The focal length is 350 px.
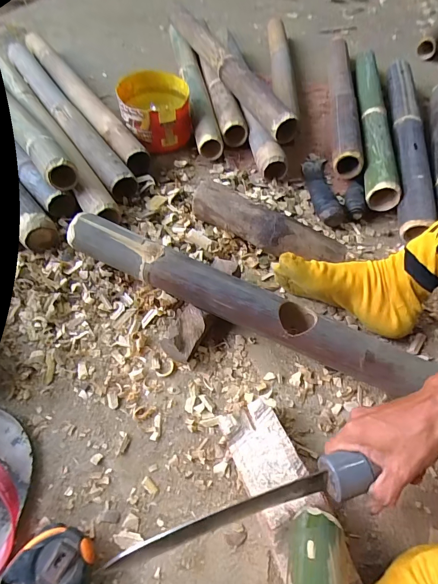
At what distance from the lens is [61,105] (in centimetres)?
73.6

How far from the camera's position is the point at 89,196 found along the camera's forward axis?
56.7 cm

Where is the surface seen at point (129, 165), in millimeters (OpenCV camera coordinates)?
(-171, -241, 659)

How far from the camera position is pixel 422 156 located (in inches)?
25.59

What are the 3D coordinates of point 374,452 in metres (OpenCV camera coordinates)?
(0.142, 0.146, 0.316)

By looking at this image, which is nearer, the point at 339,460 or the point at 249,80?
the point at 339,460

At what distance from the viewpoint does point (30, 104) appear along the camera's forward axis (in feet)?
2.375

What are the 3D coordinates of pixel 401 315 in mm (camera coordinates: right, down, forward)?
(251, 32, 477)

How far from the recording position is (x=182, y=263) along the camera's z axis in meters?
0.464

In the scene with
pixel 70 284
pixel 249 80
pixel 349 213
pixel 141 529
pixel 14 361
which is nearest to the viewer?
pixel 141 529

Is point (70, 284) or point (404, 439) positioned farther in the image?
point (70, 284)

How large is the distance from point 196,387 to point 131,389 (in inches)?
3.29

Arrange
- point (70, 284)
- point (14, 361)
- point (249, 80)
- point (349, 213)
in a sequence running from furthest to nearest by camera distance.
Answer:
point (249, 80) > point (349, 213) > point (70, 284) > point (14, 361)

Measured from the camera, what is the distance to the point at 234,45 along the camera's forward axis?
38.88 inches

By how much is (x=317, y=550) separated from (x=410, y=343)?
12.75 inches

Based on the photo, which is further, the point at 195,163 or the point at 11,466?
the point at 195,163

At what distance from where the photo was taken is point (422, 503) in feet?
1.283

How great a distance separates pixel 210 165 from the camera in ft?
2.330

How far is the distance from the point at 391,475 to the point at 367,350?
151mm

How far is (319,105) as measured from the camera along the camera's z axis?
85.8 centimetres

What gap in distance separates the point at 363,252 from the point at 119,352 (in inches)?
17.09

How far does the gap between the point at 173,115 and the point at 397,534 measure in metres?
0.747

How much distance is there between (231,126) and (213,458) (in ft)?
2.029
